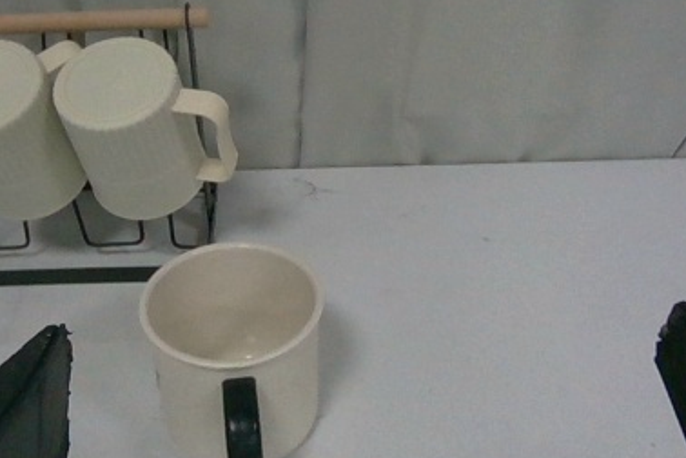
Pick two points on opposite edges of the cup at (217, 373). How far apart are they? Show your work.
True span ≈ 7.9 cm
Edge pixels: (156, 373), (316, 373)
Span in pixels = 316 - 156 = 160 px
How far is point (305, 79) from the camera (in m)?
0.584
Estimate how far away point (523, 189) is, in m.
0.615
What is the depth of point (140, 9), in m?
0.490
